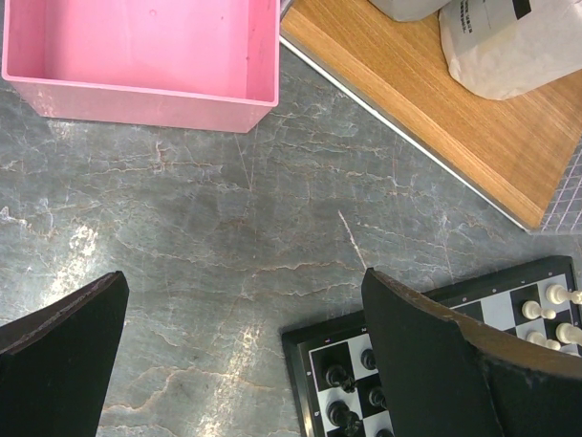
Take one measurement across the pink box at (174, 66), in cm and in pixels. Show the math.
True size ≈ 15.1 cm
Endpoints: (2, 66), (277, 66)
Apparent size = 277 − 2 = 275 px
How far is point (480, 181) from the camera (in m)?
0.36
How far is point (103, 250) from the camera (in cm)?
29.0
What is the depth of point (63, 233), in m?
0.28
